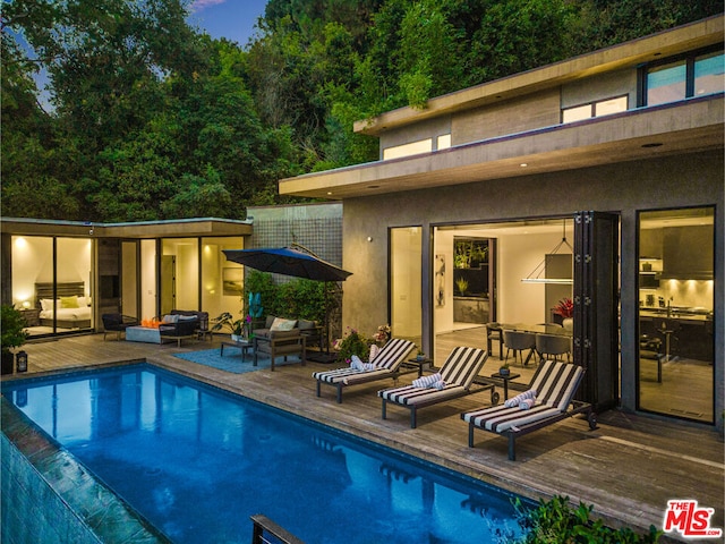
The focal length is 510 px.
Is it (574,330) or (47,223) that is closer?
(574,330)

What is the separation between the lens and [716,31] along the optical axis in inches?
328

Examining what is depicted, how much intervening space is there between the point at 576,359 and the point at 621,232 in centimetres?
193

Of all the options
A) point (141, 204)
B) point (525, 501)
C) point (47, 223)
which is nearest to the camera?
point (525, 501)

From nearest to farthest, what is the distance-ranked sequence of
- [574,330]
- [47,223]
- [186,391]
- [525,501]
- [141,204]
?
[525,501]
[574,330]
[186,391]
[47,223]
[141,204]

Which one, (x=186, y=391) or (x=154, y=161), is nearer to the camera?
(x=186, y=391)

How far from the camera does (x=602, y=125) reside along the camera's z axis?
6.07 m

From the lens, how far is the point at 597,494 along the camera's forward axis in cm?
464

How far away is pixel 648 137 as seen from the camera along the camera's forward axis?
578 cm

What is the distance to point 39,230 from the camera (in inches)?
536

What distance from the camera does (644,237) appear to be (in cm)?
717

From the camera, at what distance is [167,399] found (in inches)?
358

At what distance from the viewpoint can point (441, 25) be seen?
21391mm

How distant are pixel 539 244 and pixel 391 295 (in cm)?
669

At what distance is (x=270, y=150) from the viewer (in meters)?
25.1

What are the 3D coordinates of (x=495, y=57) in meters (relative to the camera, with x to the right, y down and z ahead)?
(5.66, -9.13, 21.70)

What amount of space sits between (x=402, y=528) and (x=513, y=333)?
6034 millimetres

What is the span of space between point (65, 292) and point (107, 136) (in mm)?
11444

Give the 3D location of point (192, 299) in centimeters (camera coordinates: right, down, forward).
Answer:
(-534, 87, 1598)

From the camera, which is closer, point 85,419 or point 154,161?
point 85,419

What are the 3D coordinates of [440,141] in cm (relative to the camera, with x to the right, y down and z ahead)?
(193, -325, 1266)

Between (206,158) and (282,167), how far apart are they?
3534 mm

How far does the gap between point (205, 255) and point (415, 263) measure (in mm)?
7875
